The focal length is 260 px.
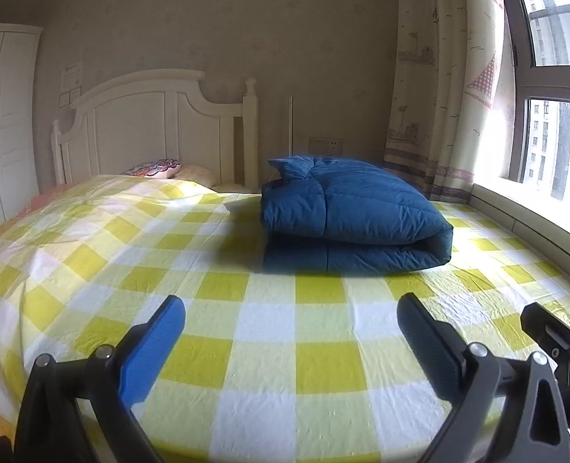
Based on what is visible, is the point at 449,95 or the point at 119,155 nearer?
the point at 449,95

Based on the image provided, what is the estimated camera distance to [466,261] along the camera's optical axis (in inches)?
14.38

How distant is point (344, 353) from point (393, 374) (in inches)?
2.10

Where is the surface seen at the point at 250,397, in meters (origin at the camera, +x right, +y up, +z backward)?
(-0.029, -0.137, -0.178)

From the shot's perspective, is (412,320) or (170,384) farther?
(170,384)

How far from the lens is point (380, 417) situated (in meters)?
0.15

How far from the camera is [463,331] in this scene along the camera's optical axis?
0.23 meters

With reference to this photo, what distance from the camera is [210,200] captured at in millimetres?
607

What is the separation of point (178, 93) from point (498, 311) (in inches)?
60.38

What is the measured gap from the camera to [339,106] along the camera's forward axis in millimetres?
1196

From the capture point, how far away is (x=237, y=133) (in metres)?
1.25

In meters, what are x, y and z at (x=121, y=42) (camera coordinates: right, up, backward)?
(-1.067, 1.199, -1.052)

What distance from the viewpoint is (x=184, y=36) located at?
106.3 centimetres

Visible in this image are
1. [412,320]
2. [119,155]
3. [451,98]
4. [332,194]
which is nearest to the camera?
[412,320]

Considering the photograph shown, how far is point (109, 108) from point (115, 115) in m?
0.07

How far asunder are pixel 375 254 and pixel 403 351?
0.15 metres

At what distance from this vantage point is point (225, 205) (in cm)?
57.6

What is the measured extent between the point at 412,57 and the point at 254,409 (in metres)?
1.24

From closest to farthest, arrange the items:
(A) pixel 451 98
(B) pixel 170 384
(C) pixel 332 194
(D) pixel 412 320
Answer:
1. (D) pixel 412 320
2. (B) pixel 170 384
3. (C) pixel 332 194
4. (A) pixel 451 98

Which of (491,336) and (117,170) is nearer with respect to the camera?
(491,336)

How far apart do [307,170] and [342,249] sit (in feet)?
0.55

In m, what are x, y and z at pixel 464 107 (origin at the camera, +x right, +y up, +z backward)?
(0.485, 0.334, -0.512)

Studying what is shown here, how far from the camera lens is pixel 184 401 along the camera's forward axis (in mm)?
166
